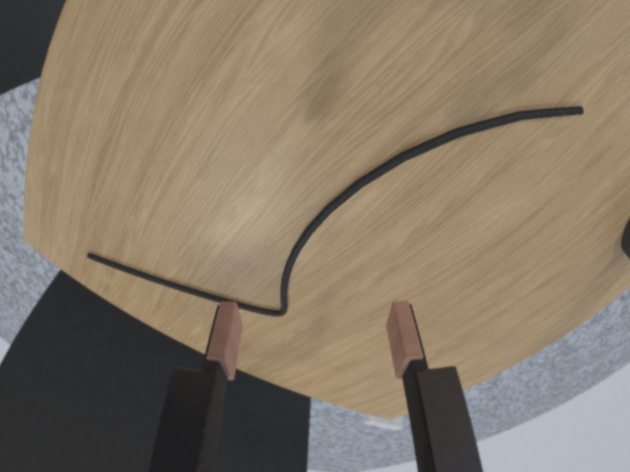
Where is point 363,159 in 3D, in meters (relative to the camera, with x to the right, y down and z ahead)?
(0.031, -0.049, 0.190)

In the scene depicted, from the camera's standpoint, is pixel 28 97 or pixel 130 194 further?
pixel 28 97

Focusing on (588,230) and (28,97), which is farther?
(28,97)

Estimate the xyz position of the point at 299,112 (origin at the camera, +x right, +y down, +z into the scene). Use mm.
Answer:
(-9, -73, 173)

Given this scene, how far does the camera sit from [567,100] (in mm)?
148

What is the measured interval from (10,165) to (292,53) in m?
1.612

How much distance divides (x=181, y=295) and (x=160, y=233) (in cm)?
7.9

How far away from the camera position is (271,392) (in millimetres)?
660

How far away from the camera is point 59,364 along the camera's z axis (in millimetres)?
377

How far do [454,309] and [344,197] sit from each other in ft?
0.577

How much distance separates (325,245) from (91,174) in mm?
200

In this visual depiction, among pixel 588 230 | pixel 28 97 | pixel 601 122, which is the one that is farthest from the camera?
pixel 28 97

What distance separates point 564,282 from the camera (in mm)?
257

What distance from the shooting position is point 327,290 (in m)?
0.268

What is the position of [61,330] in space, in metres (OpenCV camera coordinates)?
(-0.466, 0.175, 0.414)

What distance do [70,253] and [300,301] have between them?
0.254m

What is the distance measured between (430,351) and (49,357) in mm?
609

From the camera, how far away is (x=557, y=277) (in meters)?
0.252

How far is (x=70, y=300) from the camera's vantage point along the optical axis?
45.9 centimetres

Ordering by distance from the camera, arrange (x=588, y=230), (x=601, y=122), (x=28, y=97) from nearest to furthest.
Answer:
(x=601, y=122), (x=588, y=230), (x=28, y=97)

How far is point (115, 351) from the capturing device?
1.547 ft

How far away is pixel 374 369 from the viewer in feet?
1.175
